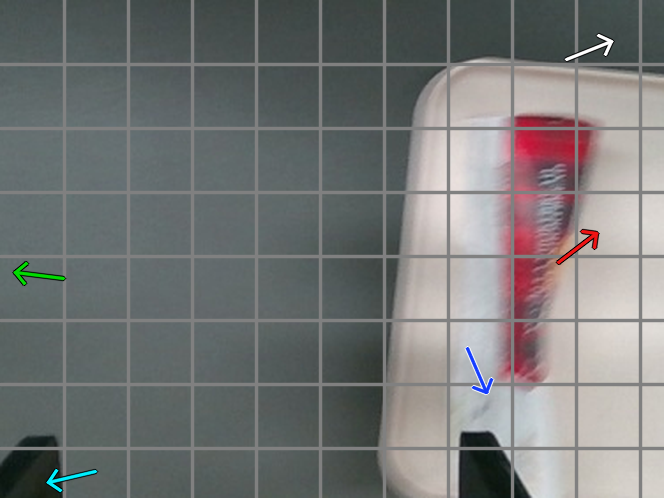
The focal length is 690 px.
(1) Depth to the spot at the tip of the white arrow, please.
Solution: Roughly 15.7 inches.
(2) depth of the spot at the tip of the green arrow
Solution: Estimated at 16.1 inches.
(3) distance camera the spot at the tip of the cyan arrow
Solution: Approximately 5.6 inches.
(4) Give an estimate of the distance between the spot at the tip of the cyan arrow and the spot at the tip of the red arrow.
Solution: Somewhere around 13.9 inches.
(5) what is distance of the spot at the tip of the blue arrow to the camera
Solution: 14.5 inches from the camera.
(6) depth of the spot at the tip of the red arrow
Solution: I'd estimate 16.4 inches.
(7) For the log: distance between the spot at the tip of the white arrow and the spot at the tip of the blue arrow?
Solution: Somewhere around 8.5 inches.
